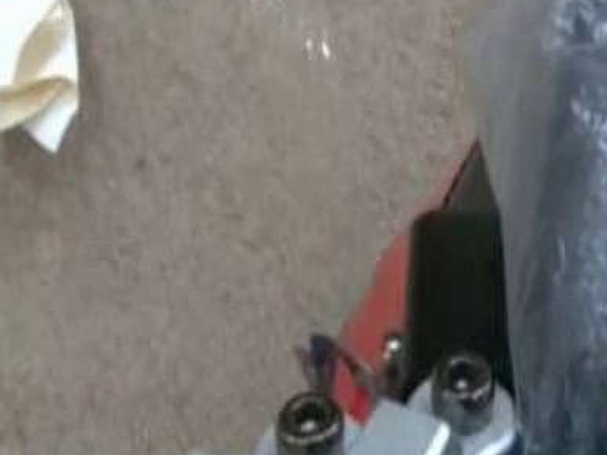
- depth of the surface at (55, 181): 0.410 m
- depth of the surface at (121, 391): 0.383 m
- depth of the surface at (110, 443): 0.377 m
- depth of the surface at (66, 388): 0.383 m
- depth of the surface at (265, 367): 0.388 m
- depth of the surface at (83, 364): 0.386 m
